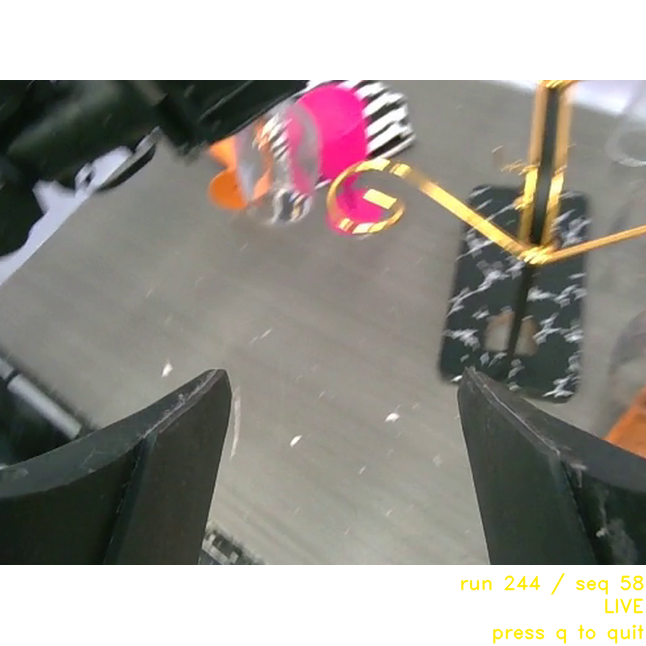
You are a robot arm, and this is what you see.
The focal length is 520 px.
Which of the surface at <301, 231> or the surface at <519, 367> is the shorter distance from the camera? surface at <519, 367>
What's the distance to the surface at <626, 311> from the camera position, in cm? 54.0
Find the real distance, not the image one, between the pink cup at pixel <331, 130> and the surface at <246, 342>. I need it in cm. 26.0
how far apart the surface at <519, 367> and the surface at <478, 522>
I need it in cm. 15.8
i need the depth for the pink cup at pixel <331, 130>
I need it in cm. 55.1
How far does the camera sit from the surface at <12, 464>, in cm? 54.3
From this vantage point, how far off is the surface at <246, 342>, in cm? 62.3
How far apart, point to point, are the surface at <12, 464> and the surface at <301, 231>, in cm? 41.8
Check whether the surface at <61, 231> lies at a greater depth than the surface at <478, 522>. yes
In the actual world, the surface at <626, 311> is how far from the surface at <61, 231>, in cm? 76.4
